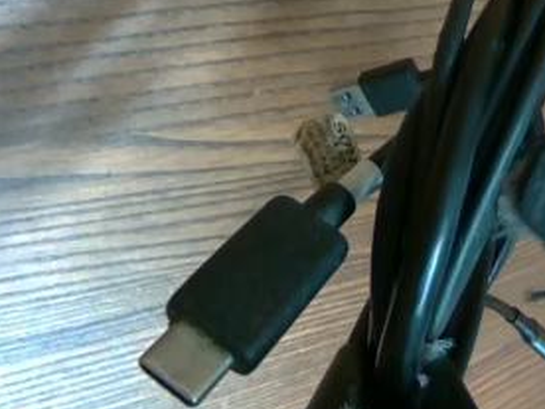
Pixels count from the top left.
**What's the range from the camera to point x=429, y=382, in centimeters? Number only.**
7.9

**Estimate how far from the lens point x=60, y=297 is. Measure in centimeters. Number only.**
26.1

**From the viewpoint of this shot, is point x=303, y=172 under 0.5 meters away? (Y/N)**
Y.

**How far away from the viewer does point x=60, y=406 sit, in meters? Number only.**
0.278

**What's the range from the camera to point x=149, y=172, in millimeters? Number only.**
258

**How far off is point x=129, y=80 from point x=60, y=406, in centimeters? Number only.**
13.1

